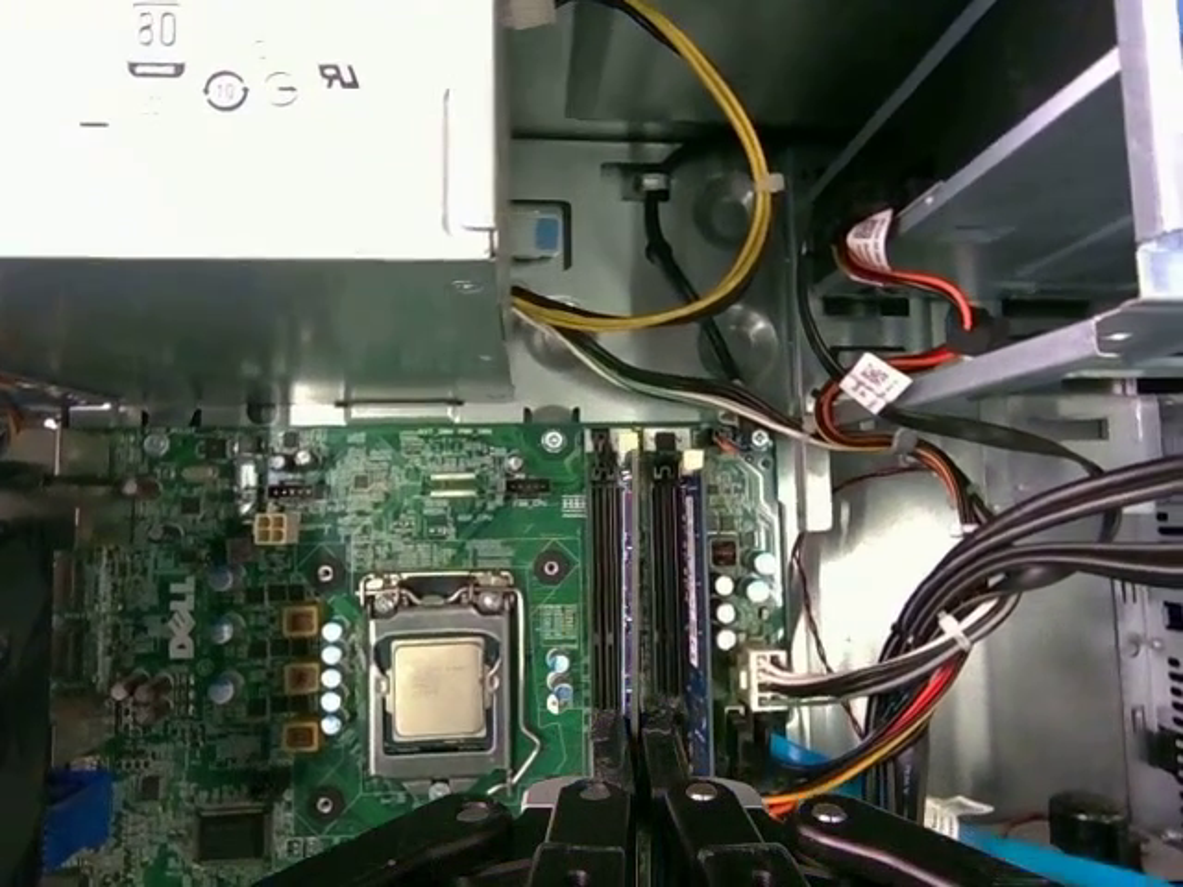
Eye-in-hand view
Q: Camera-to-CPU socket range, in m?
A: 0.239
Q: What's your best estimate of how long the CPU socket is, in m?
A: 0.066
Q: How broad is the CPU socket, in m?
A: 0.045
